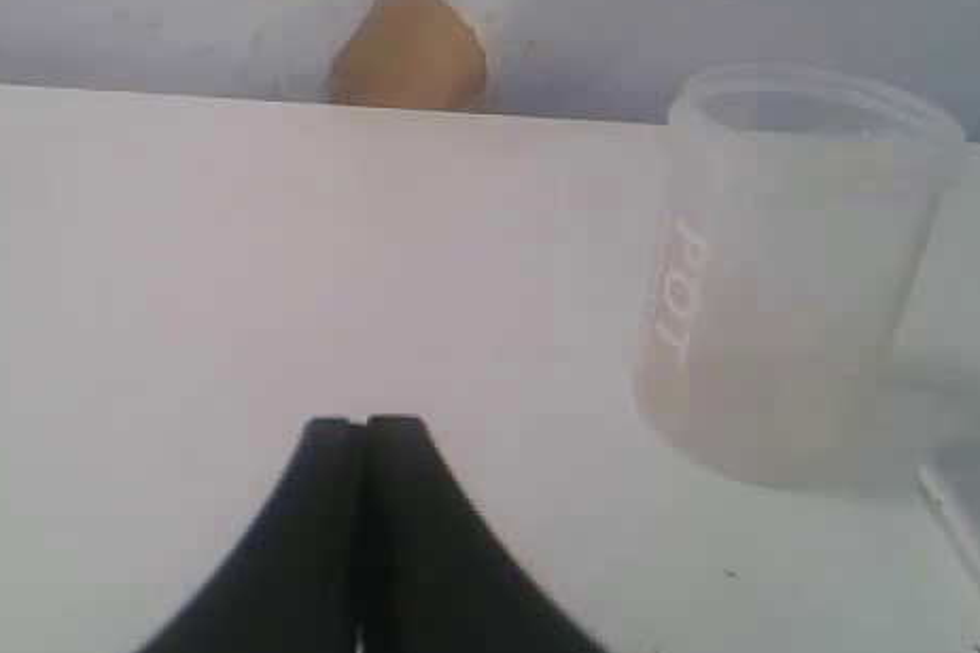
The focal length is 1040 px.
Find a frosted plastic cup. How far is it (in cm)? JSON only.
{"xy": [809, 179], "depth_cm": 33.4}
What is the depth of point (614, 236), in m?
0.576
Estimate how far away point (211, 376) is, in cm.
45.0
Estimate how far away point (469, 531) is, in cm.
9.0
